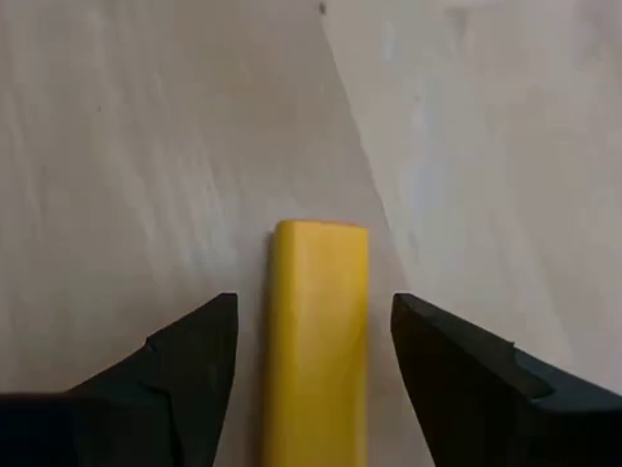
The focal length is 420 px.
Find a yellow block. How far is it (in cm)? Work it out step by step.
Position in the image: (316, 380)
Edge pixels: (268, 343), (365, 344)
Span in pixels = sqrt((365 - 268)**2 + (344 - 343)**2) = 97 px
True span ~ 2.4 cm
Depth = focal length * true span / span in pixels = 420 * 2.4 / 97 = 10.4 cm
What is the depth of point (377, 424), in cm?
11.4
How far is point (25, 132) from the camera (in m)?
0.11
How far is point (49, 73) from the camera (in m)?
0.12
